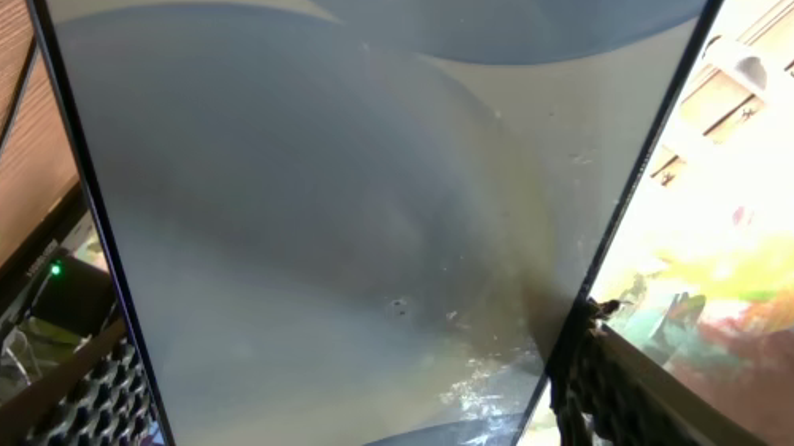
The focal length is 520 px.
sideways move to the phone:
Right by 6 mm
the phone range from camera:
70 mm
